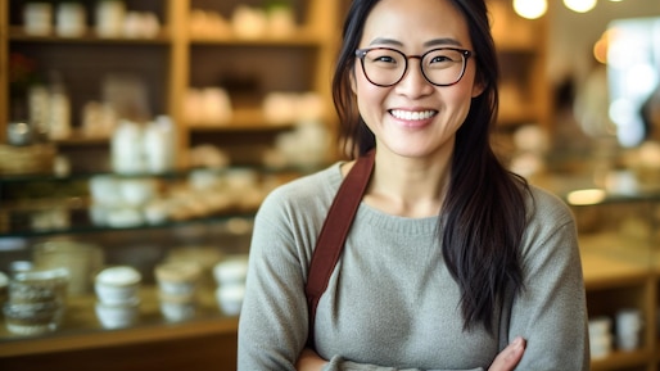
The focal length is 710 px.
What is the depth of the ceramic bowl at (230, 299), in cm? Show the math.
Endpoints: (230, 283), (230, 316)
Actual size: about 9.4 cm
Apparent size = 316 - 283 = 33 px
Depth = focal length * actual size / apparent size = 710 * 9.4 / 33 = 202.2 cm
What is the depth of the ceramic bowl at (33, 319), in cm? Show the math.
Endpoints: (4, 314), (63, 313)
Actual size: about 15.5 cm
Apparent size = sqrt((63 - 4)^2 + (314 - 313)^2) = 59 px
Depth = focal length * actual size / apparent size = 710 * 15.5 / 59 = 186.5 cm
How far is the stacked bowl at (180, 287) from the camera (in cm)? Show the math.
Endpoints: (178, 260), (178, 321)
Actual size: about 17.3 cm
Apparent size = 321 - 260 = 61 px
Depth = focal length * actual size / apparent size = 710 * 17.3 / 61 = 201.4 cm
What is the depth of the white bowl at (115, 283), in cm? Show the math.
Endpoints: (94, 285), (139, 285)
Actual size: about 12.2 cm
Apparent size = 139 - 94 = 45 px
Depth = focal length * actual size / apparent size = 710 * 12.2 / 45 = 192.5 cm
